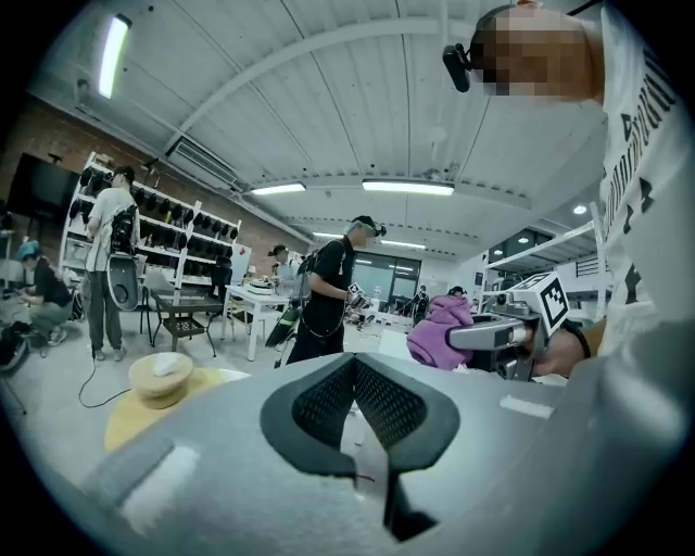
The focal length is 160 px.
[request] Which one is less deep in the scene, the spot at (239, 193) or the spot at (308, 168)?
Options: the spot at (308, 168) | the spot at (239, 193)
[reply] the spot at (308, 168)
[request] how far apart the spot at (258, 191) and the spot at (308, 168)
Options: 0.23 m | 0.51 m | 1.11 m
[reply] 1.11 m
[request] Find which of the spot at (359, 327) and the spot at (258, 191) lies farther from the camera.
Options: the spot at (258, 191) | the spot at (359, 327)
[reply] the spot at (359, 327)
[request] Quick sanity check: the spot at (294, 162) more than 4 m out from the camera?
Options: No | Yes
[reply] No
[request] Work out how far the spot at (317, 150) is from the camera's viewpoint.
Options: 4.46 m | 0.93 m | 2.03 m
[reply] 2.03 m
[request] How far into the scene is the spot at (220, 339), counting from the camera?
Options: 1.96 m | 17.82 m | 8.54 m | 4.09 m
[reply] 1.96 m
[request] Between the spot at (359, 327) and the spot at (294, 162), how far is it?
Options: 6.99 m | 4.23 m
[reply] 4.23 m
